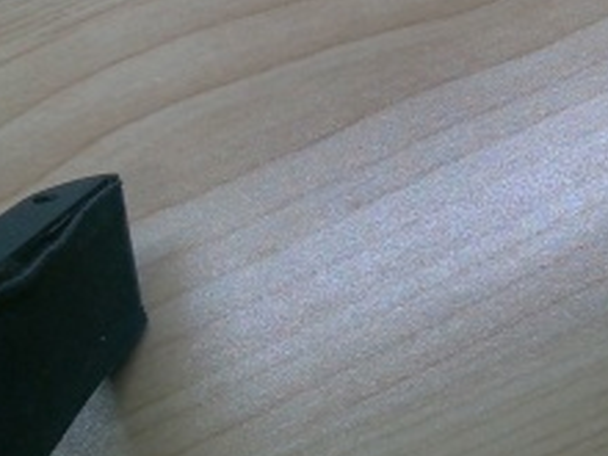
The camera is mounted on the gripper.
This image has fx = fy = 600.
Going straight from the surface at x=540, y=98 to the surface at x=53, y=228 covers 83 millimeters.
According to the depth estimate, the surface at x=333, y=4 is 120 millimeters from the camera.
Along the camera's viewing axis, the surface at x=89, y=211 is 81 millimeters out.
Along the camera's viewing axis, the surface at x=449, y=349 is 93 millimeters out.
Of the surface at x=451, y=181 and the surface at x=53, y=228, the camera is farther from the surface at x=451, y=181.
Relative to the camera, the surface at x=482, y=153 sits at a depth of 104 millimeters.
